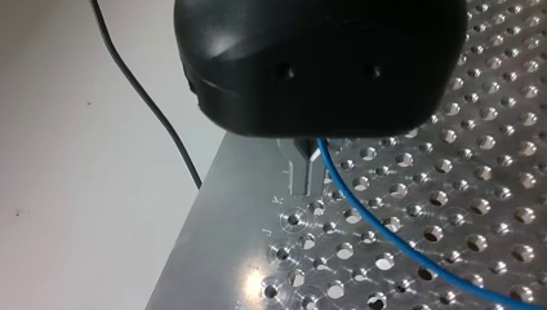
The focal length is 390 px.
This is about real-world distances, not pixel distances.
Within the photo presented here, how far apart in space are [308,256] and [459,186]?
8.8cm

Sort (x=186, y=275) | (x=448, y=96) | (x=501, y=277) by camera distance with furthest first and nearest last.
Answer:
(x=448, y=96), (x=186, y=275), (x=501, y=277)

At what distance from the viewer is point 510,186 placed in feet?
0.667

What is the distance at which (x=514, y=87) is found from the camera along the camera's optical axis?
232mm

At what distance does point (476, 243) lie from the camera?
0.193m

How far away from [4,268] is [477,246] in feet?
1.996

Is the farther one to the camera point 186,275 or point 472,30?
point 472,30

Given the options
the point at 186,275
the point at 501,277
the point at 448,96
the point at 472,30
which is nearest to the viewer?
the point at 501,277

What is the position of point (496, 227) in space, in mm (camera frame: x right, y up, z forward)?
(108, -30, 195)

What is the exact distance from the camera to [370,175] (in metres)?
0.222

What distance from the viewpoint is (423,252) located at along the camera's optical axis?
0.639 feet

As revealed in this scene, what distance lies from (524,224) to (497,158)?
1.51 inches

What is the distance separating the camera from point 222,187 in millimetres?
235

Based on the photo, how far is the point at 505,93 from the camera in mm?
231

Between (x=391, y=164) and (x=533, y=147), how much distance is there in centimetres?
7.4

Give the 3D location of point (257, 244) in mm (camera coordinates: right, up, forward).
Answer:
(-11, -42, 213)

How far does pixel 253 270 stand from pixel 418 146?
116 millimetres

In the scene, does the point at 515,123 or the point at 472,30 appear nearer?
the point at 515,123

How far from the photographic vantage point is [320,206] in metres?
0.218

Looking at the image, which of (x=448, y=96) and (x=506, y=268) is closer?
(x=506, y=268)

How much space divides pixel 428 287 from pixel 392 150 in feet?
0.256

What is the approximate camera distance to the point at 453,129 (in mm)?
226

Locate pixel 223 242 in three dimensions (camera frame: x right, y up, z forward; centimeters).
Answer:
(-3.0, -4.2, 21.8)
